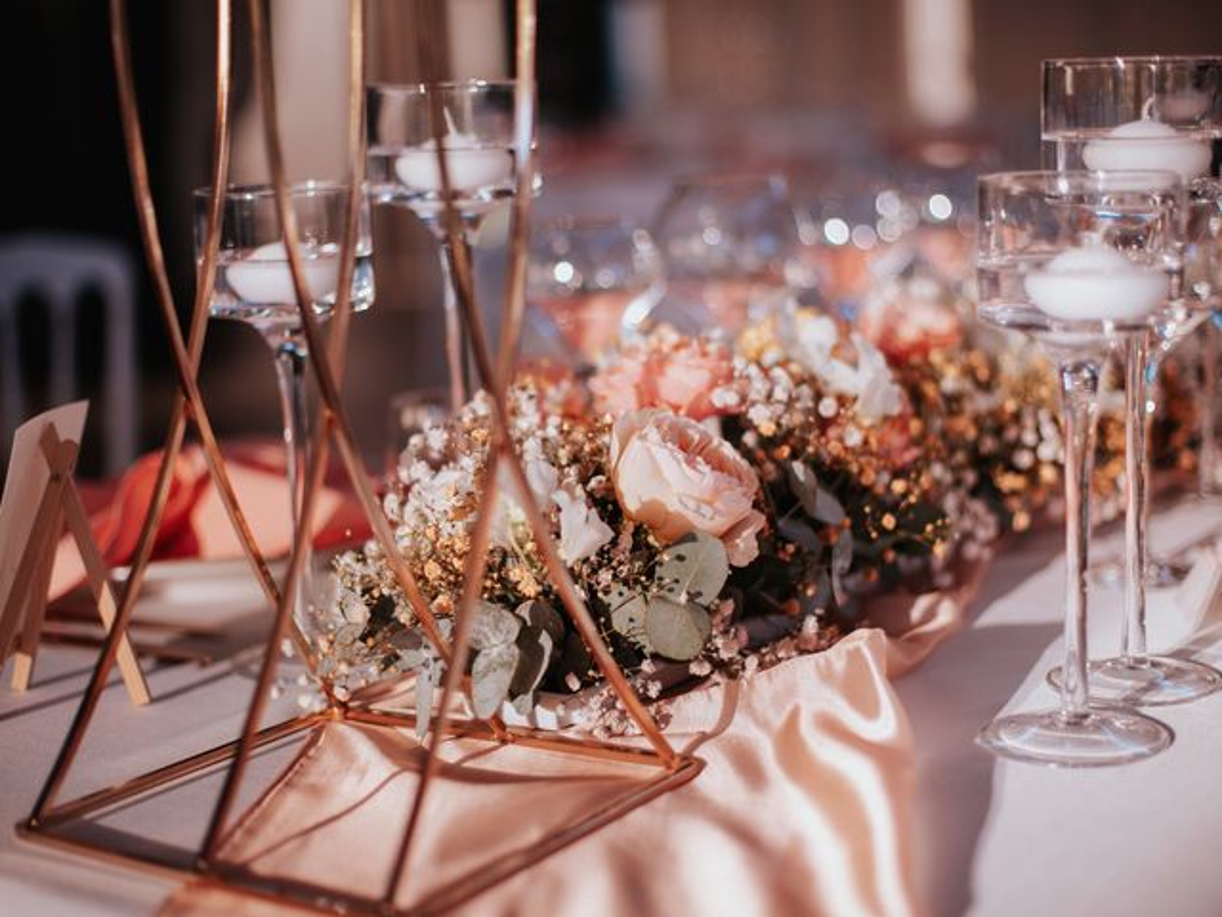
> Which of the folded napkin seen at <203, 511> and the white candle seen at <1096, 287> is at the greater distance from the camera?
I think the folded napkin.
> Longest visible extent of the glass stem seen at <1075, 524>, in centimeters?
That's around 15.1 cm.
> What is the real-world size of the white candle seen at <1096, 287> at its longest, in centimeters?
It measures roughly 5.8 cm.
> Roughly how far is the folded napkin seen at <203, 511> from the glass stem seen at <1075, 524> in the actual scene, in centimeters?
That's roughly 58.0 cm.
